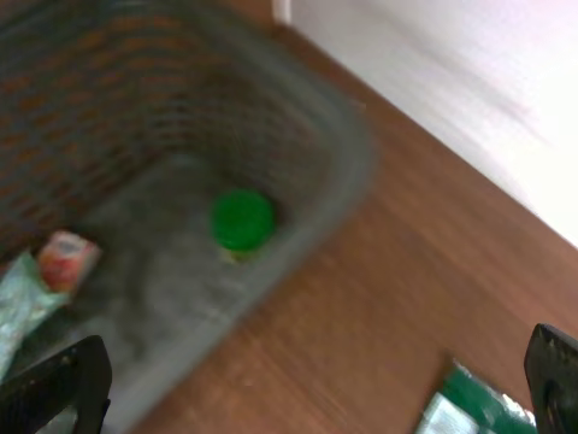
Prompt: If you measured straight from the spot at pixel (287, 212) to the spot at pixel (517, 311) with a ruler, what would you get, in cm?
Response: 34.9 cm

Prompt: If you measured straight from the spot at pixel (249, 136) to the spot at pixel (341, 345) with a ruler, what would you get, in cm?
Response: 28.1 cm

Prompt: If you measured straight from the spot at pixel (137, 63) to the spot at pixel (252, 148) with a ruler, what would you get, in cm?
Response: 14.4 cm

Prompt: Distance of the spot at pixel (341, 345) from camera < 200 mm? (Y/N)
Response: N

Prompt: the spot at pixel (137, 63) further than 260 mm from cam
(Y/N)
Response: Y

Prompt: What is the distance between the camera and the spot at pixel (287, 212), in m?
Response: 0.452 m

